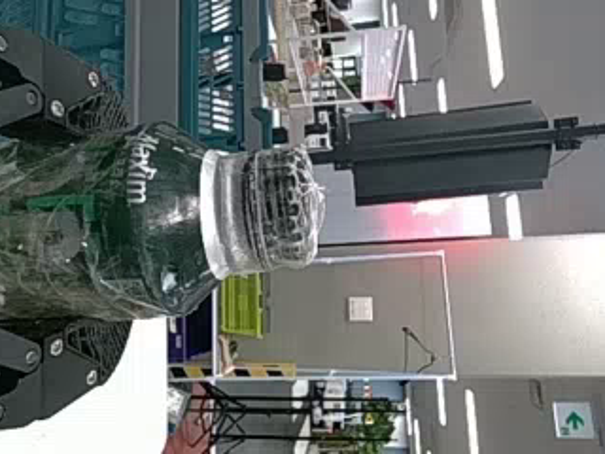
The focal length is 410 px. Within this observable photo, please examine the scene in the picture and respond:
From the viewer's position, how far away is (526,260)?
211.2 centimetres

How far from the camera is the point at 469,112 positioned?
1597 millimetres

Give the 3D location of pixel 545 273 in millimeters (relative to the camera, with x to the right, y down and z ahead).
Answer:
(1202, 230, 2092)

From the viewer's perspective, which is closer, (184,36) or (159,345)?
(184,36)

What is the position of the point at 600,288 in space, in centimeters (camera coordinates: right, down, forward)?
(143.8, 29.7, 205.2)

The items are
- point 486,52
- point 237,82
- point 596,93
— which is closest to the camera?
point 237,82

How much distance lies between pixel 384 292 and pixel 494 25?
3295 millimetres

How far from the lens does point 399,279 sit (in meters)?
2.182

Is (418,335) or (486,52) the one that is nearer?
(418,335)

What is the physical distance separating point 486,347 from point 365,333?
596 millimetres

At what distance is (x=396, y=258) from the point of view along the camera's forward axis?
2193 millimetres

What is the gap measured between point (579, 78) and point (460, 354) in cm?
202.7

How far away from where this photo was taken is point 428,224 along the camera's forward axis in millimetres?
2241

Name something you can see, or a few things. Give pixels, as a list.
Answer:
- green bottle (163, 218)

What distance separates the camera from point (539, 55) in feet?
10.719

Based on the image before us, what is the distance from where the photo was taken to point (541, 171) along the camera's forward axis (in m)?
1.542

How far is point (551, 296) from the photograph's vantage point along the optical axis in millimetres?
2078

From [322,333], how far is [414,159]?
1100 mm
